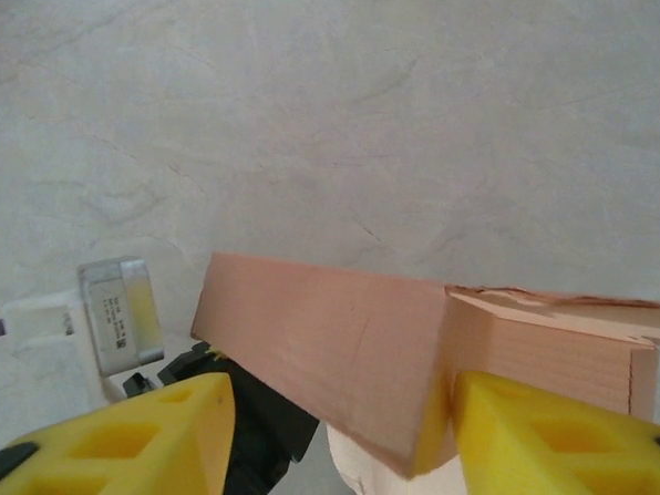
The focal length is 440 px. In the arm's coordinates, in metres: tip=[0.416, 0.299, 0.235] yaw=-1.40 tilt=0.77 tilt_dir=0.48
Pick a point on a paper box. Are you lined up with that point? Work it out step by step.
Paper box: at (365, 350)
Spot straight below the gripper: (351, 391)
Error right in the image ≈ 0.004 m
Error up in the image ≈ 0.010 m
Image right, in the arm's axes = (cos(yaw), sin(yaw)) = (cos(-1.40), sin(-1.40)) = (0.170, -0.985)
Image up, in the arm's axes = (-sin(yaw), cos(yaw)) = (0.985, 0.170)
Move = error right · image right + error up · image up = 0.004 · (0.170, -0.985) + 0.010 · (0.985, 0.170) = (0.011, -0.002) m
New position = tip + move = (0.416, 0.299) + (0.011, -0.002) = (0.427, 0.297) m
Distance to move = √(0.011² + (-0.002)²) = 0.011 m
Lined up (within 0.02 m)? 0.011 < 0.02, so yes
